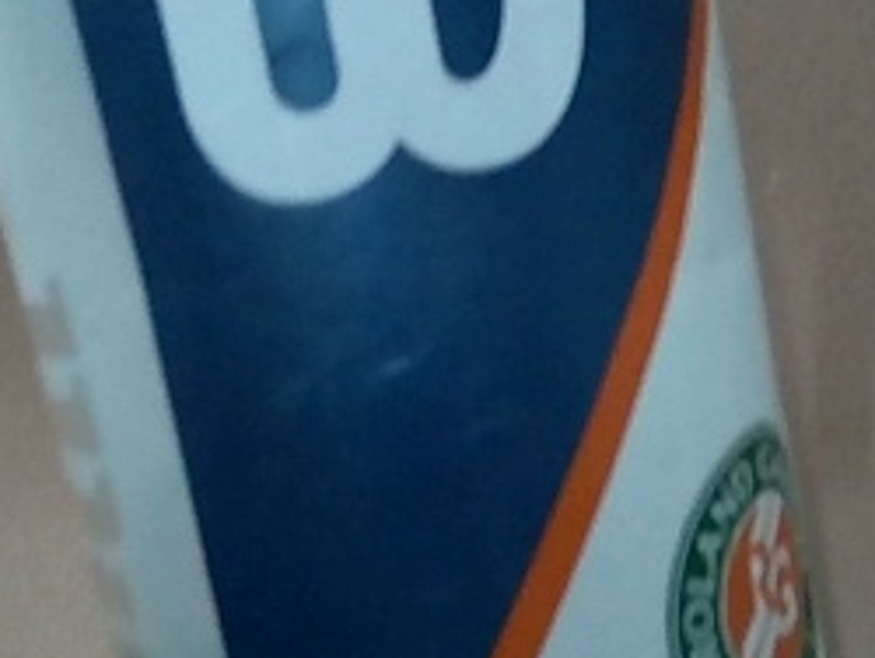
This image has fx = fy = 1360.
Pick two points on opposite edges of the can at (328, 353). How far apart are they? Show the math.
Physical size ≈ 6.1 cm
Endpoints: (56, 401), (760, 279)
Size in the image = √((760 − 56)² + (401 − 279)²) = 714 px
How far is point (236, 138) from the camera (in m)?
0.102
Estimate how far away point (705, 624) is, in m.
0.116
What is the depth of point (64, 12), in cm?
10.3
